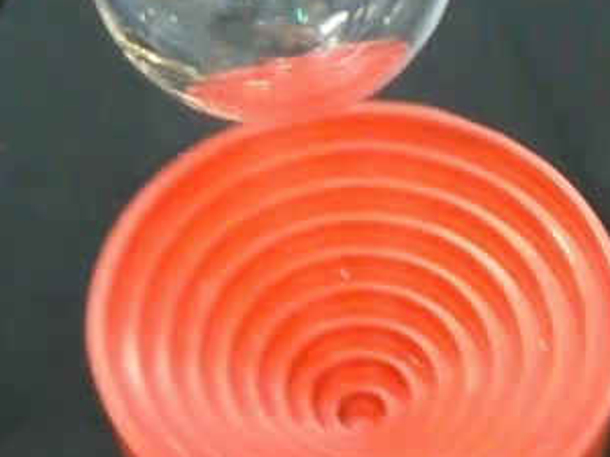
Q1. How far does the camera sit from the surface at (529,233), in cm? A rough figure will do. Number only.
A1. 24

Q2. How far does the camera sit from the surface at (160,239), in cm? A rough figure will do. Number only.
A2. 24

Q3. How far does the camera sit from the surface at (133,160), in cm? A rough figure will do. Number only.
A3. 31

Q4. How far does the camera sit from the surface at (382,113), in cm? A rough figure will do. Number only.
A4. 25

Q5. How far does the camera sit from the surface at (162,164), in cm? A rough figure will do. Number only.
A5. 31

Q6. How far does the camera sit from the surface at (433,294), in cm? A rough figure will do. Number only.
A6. 25

